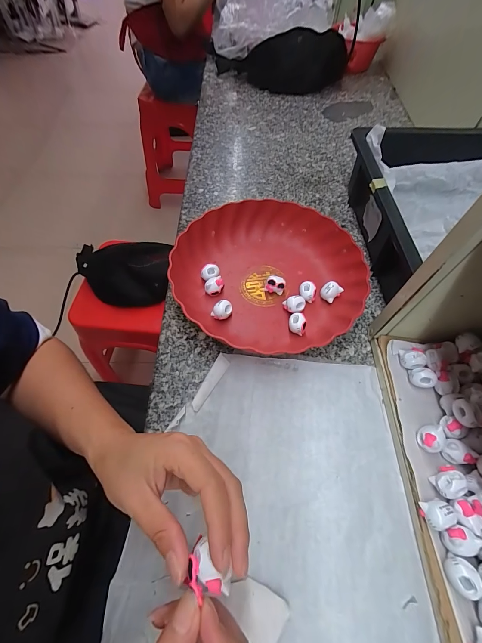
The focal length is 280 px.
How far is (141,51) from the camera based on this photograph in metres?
1.208

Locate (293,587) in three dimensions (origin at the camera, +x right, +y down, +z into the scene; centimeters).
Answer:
(4.3, 21.9, 23.0)

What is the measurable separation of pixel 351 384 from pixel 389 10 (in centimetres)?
100.2

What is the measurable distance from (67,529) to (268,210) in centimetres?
43.5

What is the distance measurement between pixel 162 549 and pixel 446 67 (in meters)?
1.337

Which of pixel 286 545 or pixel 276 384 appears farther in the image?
pixel 276 384

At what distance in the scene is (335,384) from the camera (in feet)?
1.046

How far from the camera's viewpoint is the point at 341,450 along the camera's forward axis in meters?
0.285

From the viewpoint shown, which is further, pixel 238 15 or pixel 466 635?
pixel 238 15

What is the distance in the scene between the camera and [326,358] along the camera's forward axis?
0.340 metres

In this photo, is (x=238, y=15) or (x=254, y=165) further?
(x=238, y=15)

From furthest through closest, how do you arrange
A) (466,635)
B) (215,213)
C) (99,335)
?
(99,335)
(215,213)
(466,635)

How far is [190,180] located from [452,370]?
19.77 inches

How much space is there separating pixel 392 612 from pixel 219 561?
7.40 inches

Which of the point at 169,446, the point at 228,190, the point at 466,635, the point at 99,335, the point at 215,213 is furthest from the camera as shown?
the point at 99,335

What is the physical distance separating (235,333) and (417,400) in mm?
214

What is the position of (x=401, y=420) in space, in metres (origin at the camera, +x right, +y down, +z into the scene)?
(0.164, 0.102, 0.287)

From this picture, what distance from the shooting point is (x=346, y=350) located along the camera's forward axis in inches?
13.68

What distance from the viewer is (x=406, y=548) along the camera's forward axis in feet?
0.803

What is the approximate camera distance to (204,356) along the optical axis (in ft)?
1.106

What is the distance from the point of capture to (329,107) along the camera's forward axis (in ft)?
2.298

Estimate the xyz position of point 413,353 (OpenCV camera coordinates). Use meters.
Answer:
(0.189, 0.035, 0.307)

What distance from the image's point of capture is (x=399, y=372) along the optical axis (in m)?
0.315
